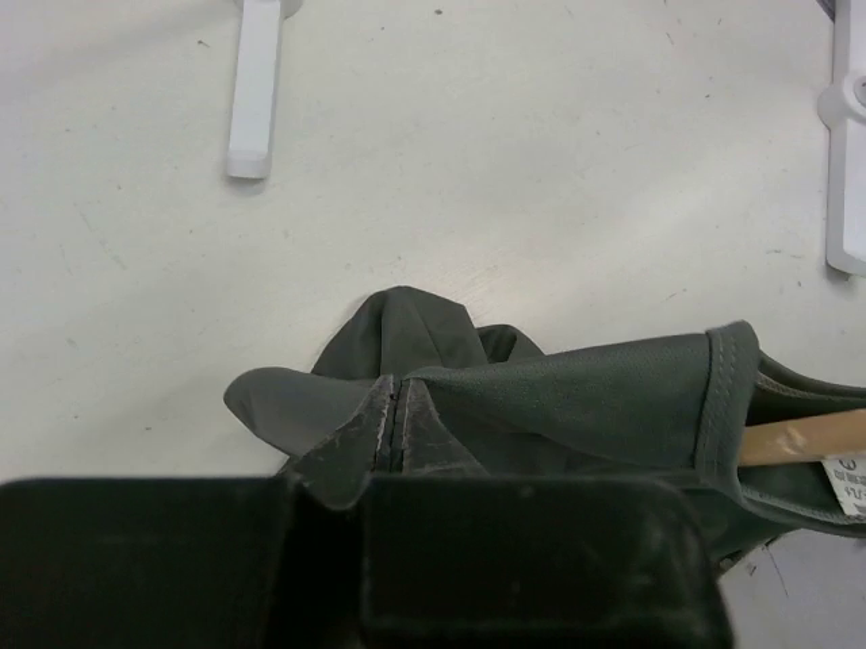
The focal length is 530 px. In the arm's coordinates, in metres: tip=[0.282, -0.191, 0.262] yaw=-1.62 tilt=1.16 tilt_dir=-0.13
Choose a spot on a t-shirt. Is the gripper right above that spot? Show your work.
T-shirt: at (582, 392)
Spot straight below the gripper: (355, 442)
Offset right in the image ≈ 0.054 m
Offset up in the image ≈ 0.001 m
Image right, in the arm's axes = (cos(yaw), sin(yaw)) = (cos(-1.62), sin(-1.62)) = (-0.049, -0.999)
Image up, in the arm's axes = (-sin(yaw), cos(yaw)) = (0.999, -0.049)
Move = offset right × image right + offset up × image up = 0.054 × (-0.049, -0.999) + 0.001 × (0.999, -0.049) = (-0.002, -0.054) m
Target = tip + move = (0.282, -0.191) + (-0.002, -0.054) = (0.280, -0.245) m
Length of the move = √((-0.002)² + (-0.054)²) = 0.054 m
Lined up (within 0.02 m)? 0.054 ≥ 0.02, so no
